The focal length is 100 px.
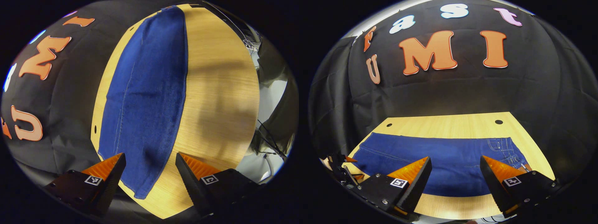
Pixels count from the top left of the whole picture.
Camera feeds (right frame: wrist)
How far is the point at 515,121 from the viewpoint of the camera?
55.6 cm

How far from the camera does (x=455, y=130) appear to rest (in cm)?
55.0

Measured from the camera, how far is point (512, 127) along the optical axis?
503mm

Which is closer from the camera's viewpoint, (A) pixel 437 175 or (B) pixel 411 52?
(A) pixel 437 175

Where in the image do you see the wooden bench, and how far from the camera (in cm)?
(452, 124), 60.7 cm

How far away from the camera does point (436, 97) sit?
61.3 centimetres

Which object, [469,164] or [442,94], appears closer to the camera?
[469,164]

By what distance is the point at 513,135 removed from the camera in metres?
0.437

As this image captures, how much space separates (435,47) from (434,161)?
60.4 centimetres

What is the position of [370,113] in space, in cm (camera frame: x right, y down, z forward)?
(-74.8, 0.5, 73.2)

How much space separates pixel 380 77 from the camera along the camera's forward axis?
54.1 centimetres

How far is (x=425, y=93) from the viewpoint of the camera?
60.5 centimetres

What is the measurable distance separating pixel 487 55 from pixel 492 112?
43.0 cm

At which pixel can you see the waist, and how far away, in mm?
(505, 149), 350 mm

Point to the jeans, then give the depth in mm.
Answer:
[440,164], 325 mm

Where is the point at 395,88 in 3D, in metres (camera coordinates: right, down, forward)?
(-0.366, -0.181, 0.596)

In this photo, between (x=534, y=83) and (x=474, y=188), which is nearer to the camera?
(x=474, y=188)

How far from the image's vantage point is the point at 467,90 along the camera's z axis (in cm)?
56.3

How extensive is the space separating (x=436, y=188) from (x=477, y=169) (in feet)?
0.528

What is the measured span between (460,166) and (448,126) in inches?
12.35
